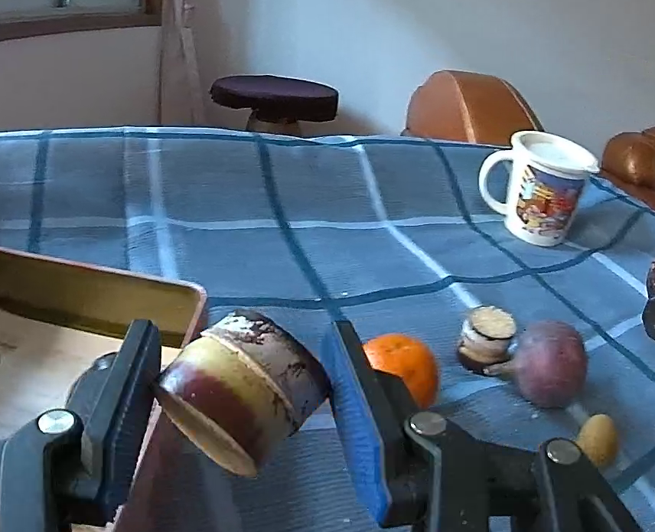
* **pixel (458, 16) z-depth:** 220.5 cm
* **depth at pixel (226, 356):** 10.0 cm
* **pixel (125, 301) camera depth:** 24.2 cm
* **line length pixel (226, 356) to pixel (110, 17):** 208.1 cm
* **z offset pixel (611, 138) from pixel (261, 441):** 222.4 cm
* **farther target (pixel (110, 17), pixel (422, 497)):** Pixel (110, 17)
